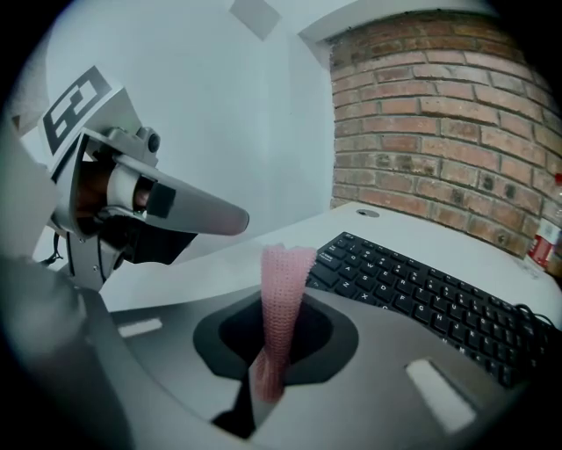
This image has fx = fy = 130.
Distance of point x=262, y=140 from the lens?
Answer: Around 34.0 cm.
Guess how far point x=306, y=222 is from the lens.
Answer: Its depth is about 30.1 cm.
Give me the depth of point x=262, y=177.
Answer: 37.7 cm, roughly.
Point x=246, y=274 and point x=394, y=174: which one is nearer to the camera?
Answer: Looks like point x=246, y=274.
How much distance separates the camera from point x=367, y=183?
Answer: Its depth is about 40.0 cm.
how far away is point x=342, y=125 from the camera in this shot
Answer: I'd estimate 40.7 cm.
